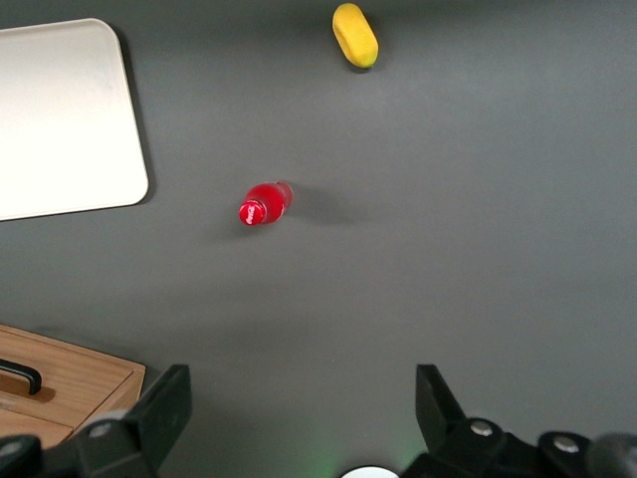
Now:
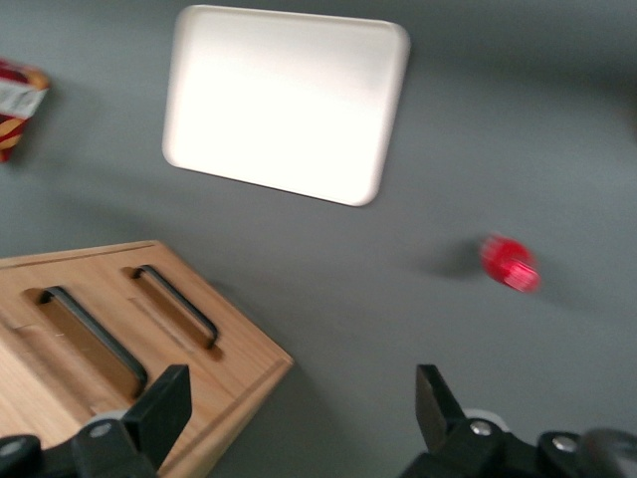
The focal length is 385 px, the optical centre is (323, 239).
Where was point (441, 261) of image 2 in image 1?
[234, 224]
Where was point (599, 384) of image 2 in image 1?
[396, 276]
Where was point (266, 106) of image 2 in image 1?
[7, 135]
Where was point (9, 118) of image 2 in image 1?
out of view
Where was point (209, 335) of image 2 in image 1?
[28, 379]
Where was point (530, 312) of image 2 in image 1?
[323, 239]
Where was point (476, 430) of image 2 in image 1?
on the gripper
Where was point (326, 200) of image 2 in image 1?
[110, 207]
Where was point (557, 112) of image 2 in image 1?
[273, 61]
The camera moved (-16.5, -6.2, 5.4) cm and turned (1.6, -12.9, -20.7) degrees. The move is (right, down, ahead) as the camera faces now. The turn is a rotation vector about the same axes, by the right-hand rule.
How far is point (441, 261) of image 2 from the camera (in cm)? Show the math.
Match in image 1: (234, 224)
Lens distortion: small
Without the rotation = (234, 224) rotated by (-1.6, 12.9, 20.7) degrees = (329, 220)
Parallax in x = 329 - 441 = -112 px
Pixels from centre = 329 - 323 = 6 px
Depth = (focal length * move right - pixels from centre * move ahead) / parallax = (385 * (-16.5) - 6 * 5.4) / (-112) = (-6352.5 - 32.4) / (-112) = -6384.9 / (-112) = 57.0 cm
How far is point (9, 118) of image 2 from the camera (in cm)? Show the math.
Match in image 1: out of view, so can't triangulate
Depth by eye ~ 73.0 cm
